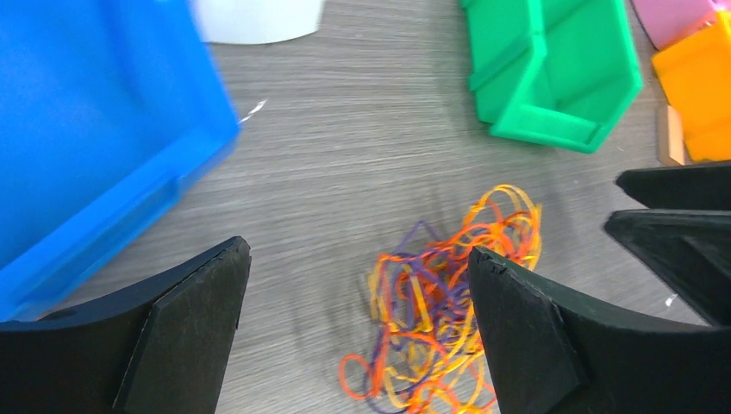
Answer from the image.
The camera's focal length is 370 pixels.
Which way the blue bin near (117, 125) moves to reach the green bin near (557, 77), left or right in the image: right.
depth from camera, the blue bin near (117, 125) vs the green bin near (557, 77): closer
